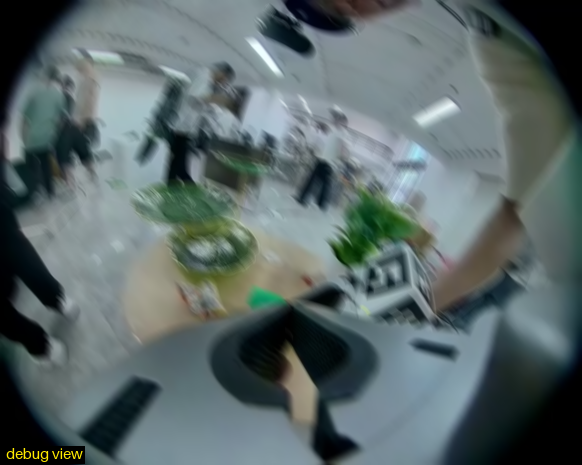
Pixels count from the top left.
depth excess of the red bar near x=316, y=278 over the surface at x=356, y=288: 274 millimeters
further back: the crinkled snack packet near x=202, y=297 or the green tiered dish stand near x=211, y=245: the green tiered dish stand
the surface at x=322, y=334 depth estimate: 72 millimeters
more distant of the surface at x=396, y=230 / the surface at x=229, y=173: the surface at x=229, y=173
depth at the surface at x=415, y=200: 3149 millimeters
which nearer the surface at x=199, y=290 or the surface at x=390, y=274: the surface at x=390, y=274
